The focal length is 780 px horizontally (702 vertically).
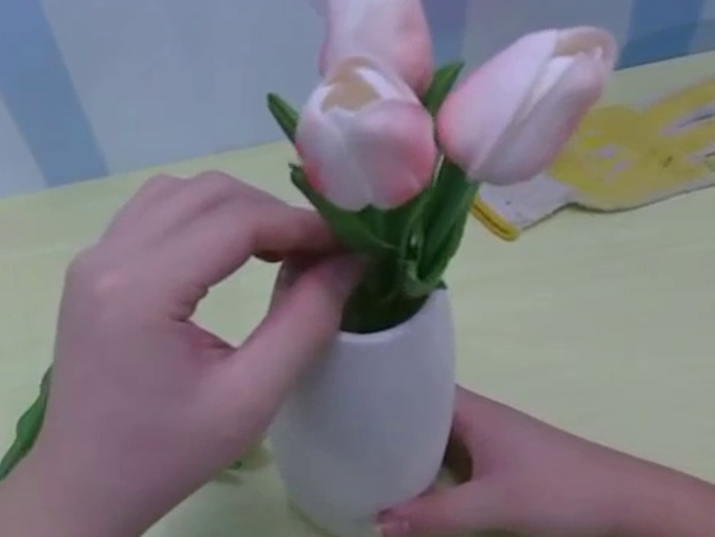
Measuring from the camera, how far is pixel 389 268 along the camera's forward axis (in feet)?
0.87

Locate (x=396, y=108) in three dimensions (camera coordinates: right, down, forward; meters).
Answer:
(0.009, -0.042, 0.194)

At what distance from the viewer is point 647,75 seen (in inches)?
26.99

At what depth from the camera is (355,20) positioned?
226 millimetres

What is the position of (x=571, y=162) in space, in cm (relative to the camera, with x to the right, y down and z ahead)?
(15.2, -8.5, 61.7)

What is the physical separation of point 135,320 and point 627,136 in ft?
1.66

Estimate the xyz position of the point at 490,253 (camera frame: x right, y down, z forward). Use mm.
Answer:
(89, -11, 572)

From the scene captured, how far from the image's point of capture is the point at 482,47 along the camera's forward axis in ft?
2.02

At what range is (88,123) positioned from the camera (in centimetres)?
58.2

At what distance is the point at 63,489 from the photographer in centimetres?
23.0

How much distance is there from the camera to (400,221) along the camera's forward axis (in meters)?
0.26

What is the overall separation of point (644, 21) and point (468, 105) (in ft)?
1.68

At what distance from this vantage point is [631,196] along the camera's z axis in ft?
1.97

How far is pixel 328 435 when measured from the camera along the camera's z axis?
31.5cm
